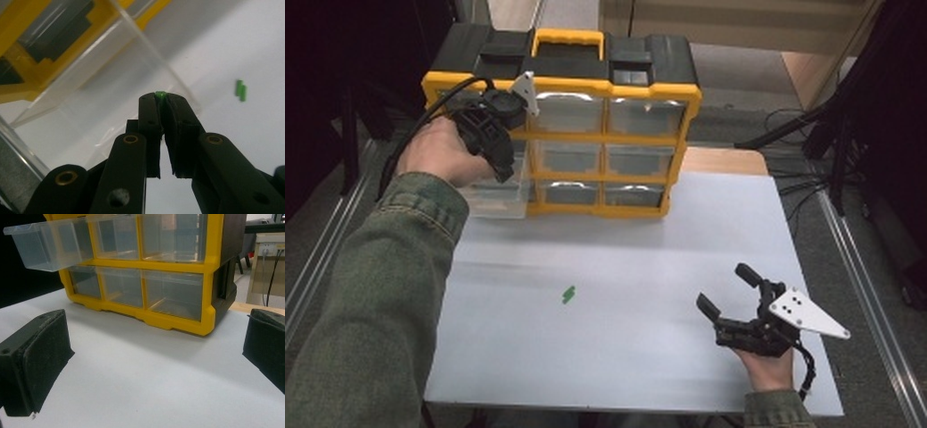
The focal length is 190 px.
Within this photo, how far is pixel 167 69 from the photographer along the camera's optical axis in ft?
1.031

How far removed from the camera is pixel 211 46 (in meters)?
0.301

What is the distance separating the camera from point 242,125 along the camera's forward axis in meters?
0.317

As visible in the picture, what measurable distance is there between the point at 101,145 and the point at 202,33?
251 millimetres

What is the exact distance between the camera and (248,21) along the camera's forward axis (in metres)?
0.289

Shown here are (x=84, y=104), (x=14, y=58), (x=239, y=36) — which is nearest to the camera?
(x=14, y=58)

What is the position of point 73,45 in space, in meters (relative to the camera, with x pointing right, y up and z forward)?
(-0.073, 0.065, 0.204)

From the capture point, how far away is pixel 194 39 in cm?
30.2

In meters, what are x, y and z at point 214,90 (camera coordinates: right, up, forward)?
(0.115, 0.027, 0.312)

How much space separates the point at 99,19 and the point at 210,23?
0.182m

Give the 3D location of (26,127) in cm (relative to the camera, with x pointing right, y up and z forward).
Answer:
(-21.7, -3.7, 35.6)

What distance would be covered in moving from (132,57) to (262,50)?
20.0cm

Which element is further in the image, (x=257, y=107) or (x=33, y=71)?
(x=257, y=107)

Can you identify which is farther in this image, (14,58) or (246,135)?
(246,135)

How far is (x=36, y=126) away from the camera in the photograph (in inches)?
13.95

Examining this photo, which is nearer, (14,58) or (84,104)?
(14,58)

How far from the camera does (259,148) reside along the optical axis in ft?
1.051

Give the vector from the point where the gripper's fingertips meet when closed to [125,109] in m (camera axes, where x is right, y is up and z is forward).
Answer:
(-0.039, -0.002, 0.221)

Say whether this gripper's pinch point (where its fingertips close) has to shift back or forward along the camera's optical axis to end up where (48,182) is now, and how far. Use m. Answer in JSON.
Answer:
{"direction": "back", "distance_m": 0.058}

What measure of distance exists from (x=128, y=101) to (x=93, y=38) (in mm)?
147

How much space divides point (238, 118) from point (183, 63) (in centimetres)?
12.5

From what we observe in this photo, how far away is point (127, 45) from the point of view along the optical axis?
1.024 feet

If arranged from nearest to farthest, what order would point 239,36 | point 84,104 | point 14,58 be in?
1. point 14,58
2. point 239,36
3. point 84,104

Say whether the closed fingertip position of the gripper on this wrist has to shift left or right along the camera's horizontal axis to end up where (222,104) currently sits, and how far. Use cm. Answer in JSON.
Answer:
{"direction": "right", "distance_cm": 12.0}

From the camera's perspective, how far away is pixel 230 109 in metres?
0.315

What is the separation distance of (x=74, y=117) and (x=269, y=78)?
0.328m

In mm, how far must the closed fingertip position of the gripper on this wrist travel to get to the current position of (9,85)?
150
